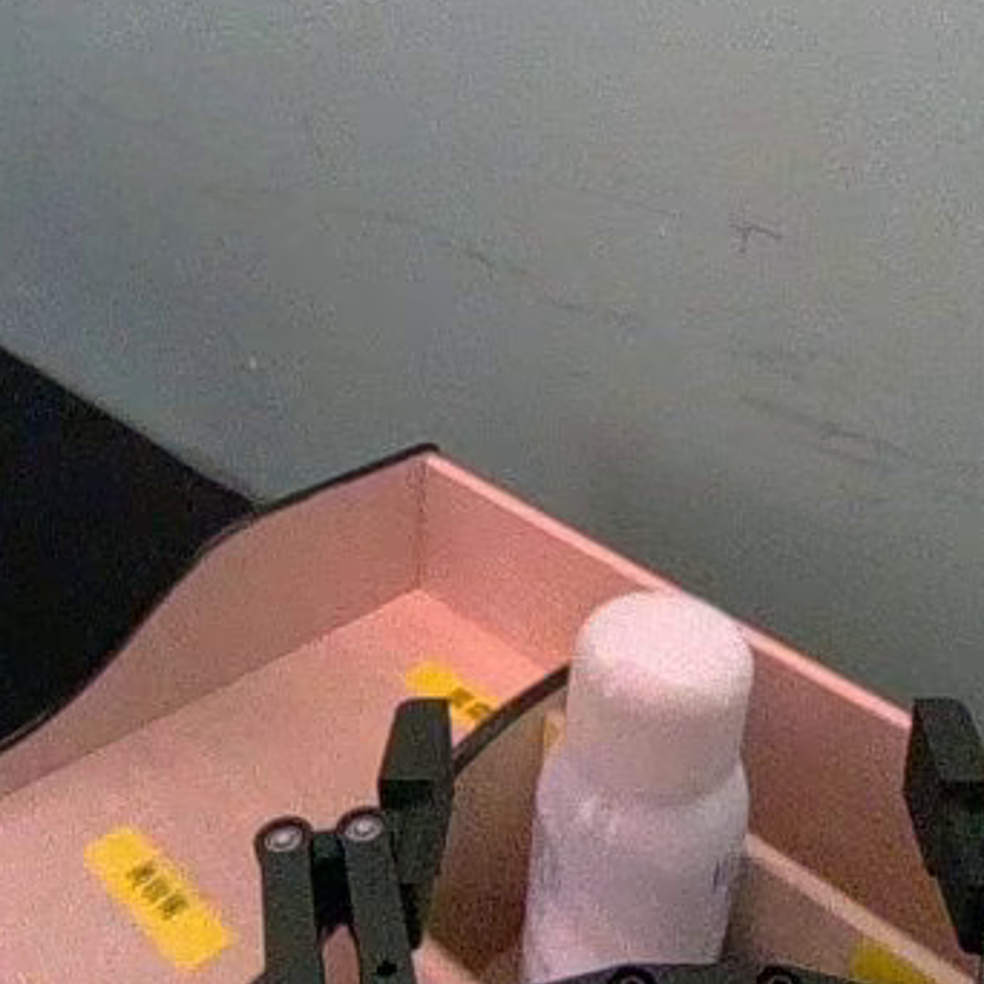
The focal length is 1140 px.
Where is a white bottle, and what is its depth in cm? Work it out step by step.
Position in the image: (645, 798)
Edges: (540, 782), (746, 801)
Size in the image = √((746 - 540)² + (801 - 782)²) = 207 px
True size ≈ 4.2 cm
Distance = focal length × true size / size in the image = 1140 × 4.2 / 207 = 23.1 cm
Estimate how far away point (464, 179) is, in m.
0.45
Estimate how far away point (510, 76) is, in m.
0.42
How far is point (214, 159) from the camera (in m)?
0.55
